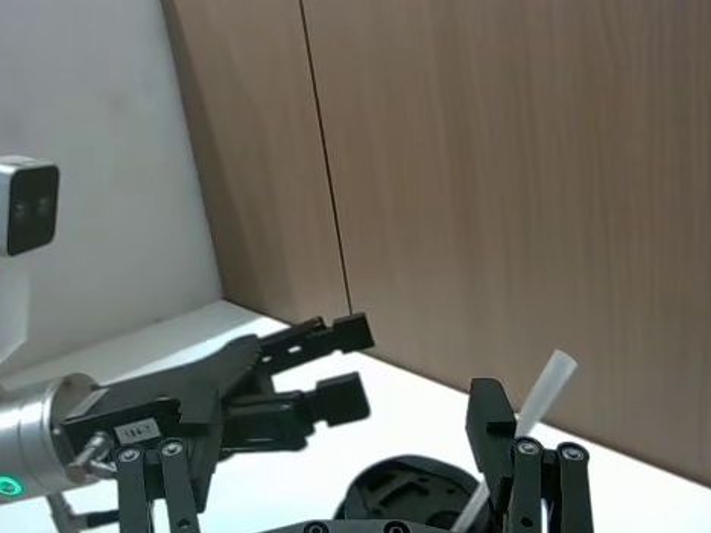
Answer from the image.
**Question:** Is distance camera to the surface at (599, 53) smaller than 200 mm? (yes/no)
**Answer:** No.

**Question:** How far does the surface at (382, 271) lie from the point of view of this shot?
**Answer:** Looks like 26.4 in.

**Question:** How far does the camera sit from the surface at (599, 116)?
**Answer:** About 16.6 in.

